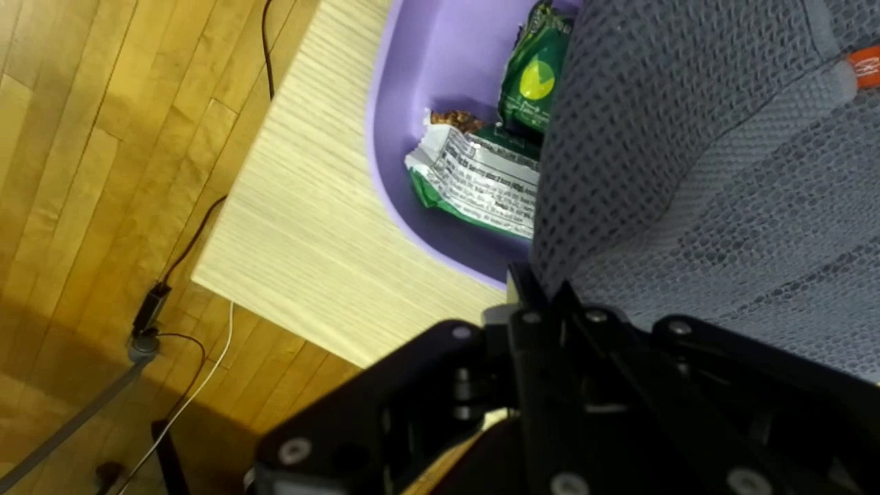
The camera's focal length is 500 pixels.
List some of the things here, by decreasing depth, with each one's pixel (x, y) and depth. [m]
1. purple plastic bin: [438, 55], 0.211 m
2. green snack package: [464, 166], 0.206 m
3. green snack package: [533, 69], 0.188 m

